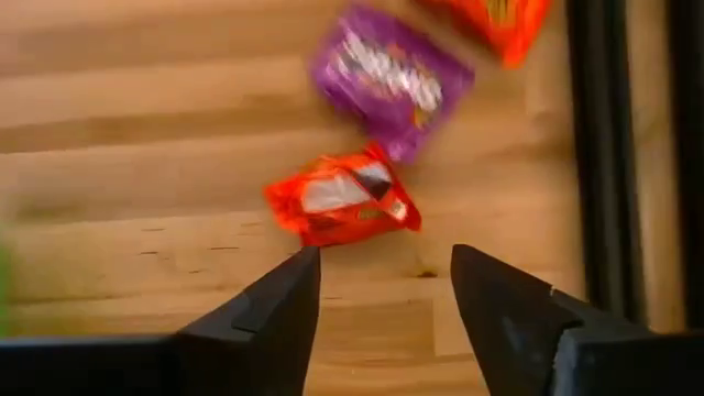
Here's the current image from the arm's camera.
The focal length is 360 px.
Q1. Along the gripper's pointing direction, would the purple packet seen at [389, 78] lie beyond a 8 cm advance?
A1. Yes

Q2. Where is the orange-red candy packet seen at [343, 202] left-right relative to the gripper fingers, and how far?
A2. 19 mm left

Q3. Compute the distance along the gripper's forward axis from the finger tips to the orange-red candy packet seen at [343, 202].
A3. Roughly 75 mm

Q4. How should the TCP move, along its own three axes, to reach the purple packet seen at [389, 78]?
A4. 5 mm right, then 49 mm up, then 106 mm forward

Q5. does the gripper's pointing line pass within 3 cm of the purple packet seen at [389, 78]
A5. No

